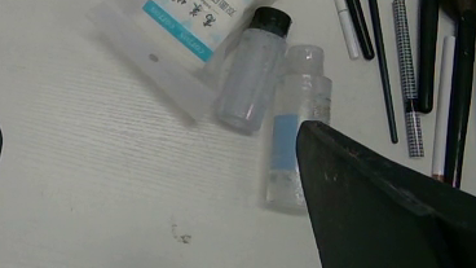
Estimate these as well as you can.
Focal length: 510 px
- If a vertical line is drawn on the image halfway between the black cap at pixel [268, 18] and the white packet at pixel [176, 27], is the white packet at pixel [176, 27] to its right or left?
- Left.
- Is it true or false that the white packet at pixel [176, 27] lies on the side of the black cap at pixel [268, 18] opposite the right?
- True.
